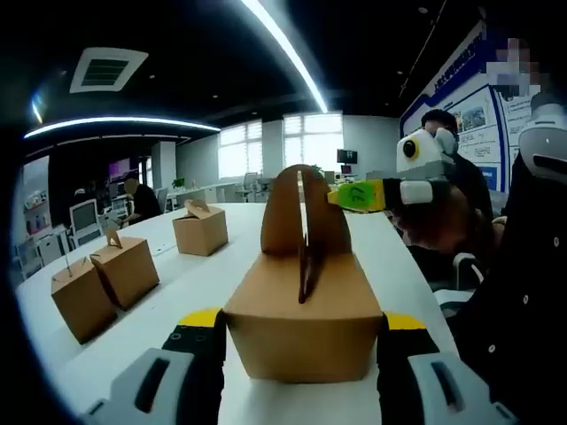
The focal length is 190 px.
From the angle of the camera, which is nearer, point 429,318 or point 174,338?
point 174,338

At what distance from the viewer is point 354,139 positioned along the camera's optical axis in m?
4.251

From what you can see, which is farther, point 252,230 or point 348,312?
point 252,230

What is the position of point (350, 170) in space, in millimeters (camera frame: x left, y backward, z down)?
(-1350, -4496, -1486)

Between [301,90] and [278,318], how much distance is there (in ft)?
13.564

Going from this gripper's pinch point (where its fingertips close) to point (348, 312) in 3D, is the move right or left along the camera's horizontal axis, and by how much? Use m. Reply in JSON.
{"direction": "right", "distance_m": 0.031}

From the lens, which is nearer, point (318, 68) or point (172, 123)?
point (318, 68)

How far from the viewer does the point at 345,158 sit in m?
4.404

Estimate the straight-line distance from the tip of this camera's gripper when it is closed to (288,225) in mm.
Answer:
66

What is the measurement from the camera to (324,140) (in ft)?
14.628

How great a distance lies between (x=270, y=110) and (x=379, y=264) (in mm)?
4951

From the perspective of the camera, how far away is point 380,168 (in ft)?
14.038

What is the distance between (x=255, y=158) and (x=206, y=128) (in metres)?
1.777

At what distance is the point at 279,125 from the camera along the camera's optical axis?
14.889 feet

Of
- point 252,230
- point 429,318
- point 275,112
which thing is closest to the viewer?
point 429,318

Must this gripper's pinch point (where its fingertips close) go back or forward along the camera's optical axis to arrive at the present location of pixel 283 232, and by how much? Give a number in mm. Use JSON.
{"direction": "forward", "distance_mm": 41}

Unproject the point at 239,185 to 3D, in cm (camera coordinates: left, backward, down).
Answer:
(157.3, -484.4, -117.5)

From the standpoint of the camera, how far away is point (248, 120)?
4.639m

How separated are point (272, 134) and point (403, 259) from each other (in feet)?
16.892

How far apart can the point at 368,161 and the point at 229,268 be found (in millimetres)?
4791

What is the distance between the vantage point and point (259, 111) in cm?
404.8

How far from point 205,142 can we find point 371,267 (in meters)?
6.451

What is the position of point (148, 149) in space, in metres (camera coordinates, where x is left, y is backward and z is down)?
(5.110, -4.461, -2.728)

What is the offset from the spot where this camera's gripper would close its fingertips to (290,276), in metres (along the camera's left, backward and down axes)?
(0.003, -0.008, -0.016)

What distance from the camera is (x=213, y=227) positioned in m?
0.389

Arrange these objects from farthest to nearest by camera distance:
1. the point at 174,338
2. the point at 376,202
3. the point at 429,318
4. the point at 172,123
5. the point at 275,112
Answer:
the point at 275,112
the point at 172,123
the point at 429,318
the point at 376,202
the point at 174,338

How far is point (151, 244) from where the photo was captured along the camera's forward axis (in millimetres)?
434
